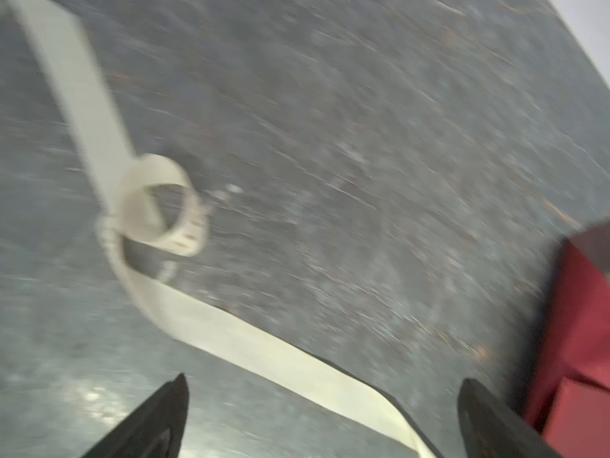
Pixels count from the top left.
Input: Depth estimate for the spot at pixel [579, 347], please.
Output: 24 centimetres
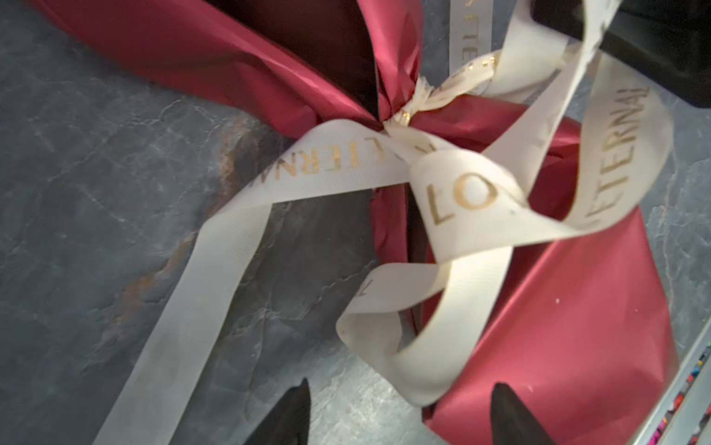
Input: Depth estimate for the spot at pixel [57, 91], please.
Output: 15 centimetres
